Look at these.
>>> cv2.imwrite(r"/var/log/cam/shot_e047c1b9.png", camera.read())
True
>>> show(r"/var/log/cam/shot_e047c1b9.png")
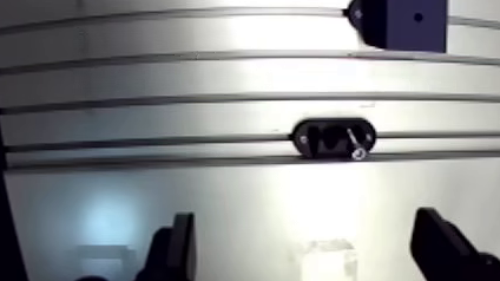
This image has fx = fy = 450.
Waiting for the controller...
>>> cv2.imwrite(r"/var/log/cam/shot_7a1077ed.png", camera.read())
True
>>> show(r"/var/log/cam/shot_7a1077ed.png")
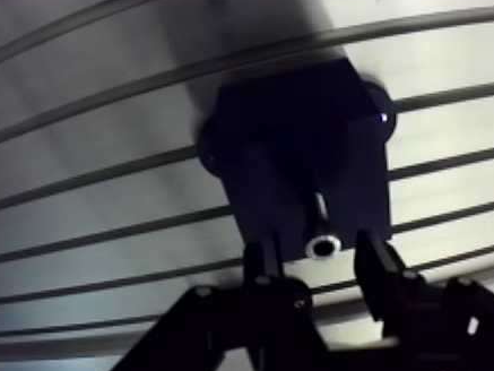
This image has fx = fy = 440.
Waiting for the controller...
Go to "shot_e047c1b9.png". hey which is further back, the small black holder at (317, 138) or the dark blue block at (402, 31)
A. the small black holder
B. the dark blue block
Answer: A
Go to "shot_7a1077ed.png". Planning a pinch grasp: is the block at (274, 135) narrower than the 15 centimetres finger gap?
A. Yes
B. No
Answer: A
